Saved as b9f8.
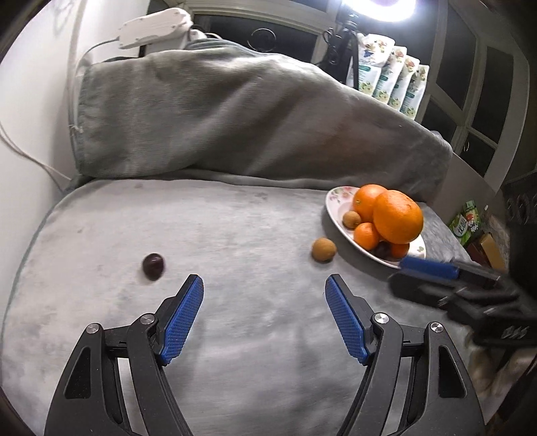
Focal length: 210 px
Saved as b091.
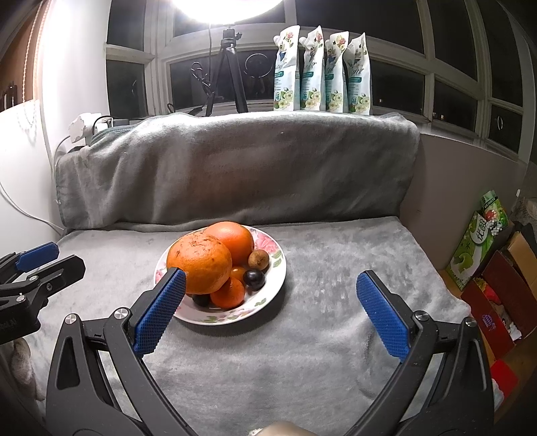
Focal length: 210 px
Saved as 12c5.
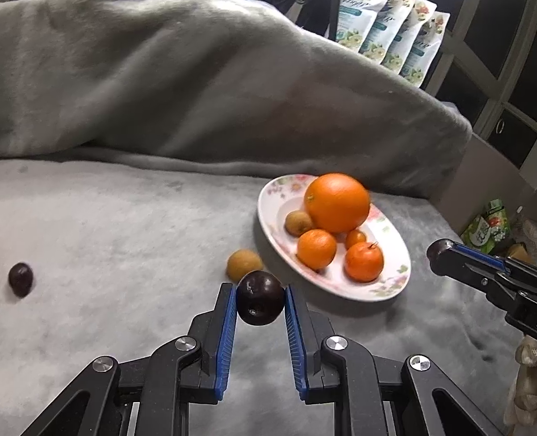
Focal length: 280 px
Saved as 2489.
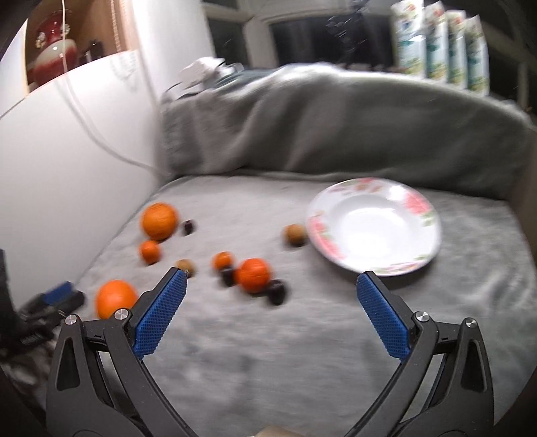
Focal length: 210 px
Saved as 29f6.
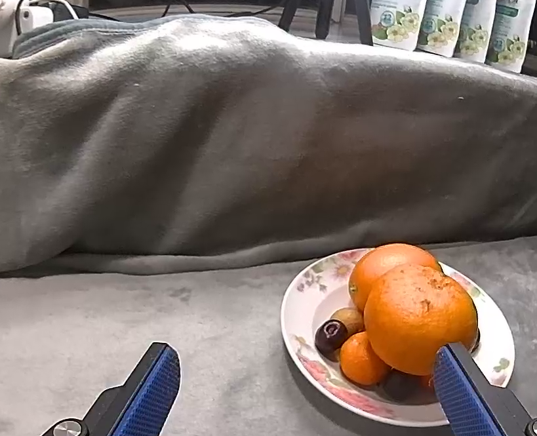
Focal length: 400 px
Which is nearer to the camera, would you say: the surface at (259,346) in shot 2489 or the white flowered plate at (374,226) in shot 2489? Going with the surface at (259,346) in shot 2489.
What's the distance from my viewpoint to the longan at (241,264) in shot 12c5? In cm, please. 21.4 cm, roughly.
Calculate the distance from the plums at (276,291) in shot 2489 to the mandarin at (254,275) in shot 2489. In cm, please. They're about 3.0 cm apart.
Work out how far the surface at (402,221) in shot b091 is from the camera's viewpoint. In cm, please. I'd say 40.6 cm.
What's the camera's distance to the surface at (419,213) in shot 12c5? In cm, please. 45.0 cm, roughly.
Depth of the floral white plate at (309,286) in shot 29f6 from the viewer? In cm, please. 31.5 cm or so.
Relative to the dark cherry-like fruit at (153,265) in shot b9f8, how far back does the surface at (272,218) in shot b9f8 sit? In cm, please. By about 10.6 cm.
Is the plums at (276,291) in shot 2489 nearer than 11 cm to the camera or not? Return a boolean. False
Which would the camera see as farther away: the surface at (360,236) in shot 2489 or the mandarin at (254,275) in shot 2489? I think the surface at (360,236) in shot 2489.
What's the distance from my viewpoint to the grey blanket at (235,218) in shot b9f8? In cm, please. Depth: 25.9 cm.
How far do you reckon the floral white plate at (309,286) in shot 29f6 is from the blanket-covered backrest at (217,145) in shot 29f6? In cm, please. About 13.7 cm.
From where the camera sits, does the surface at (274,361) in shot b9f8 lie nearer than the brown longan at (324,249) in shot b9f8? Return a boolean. True
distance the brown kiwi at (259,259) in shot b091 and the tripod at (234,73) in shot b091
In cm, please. 34.7 cm or so.
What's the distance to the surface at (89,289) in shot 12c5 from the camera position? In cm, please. It's 16.8 cm away.
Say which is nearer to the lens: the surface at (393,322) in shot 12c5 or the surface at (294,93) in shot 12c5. That's the surface at (393,322) in shot 12c5.
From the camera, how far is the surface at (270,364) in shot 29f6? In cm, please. It's roughly 27.7 cm from the lens.
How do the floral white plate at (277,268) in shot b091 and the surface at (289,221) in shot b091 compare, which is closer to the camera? The nearer one is the floral white plate at (277,268) in shot b091.
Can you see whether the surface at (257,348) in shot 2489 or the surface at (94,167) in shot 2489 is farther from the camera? That would be the surface at (94,167) in shot 2489.
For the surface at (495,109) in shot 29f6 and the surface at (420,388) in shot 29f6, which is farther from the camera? I'd go with the surface at (495,109) in shot 29f6.
